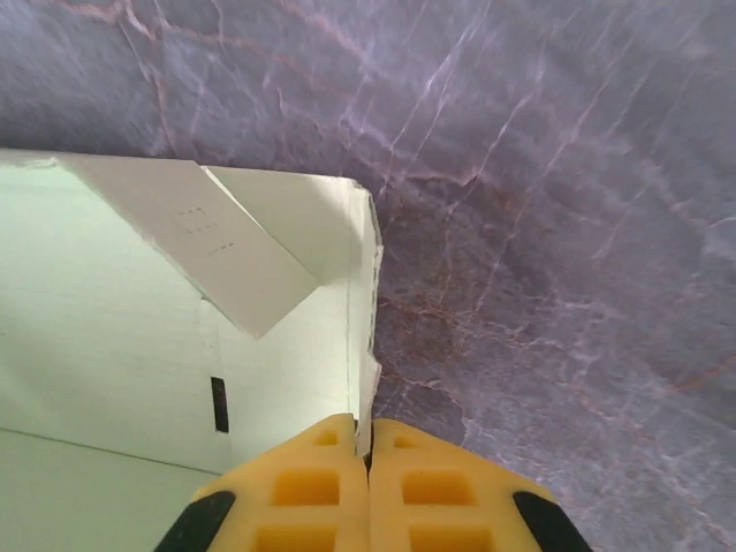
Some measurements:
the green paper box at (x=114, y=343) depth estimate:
14.1cm
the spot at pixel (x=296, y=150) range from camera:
12.2cm
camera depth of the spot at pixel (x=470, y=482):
6.8cm
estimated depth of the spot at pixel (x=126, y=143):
13.1cm
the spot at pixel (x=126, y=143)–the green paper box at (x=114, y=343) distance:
6.1cm
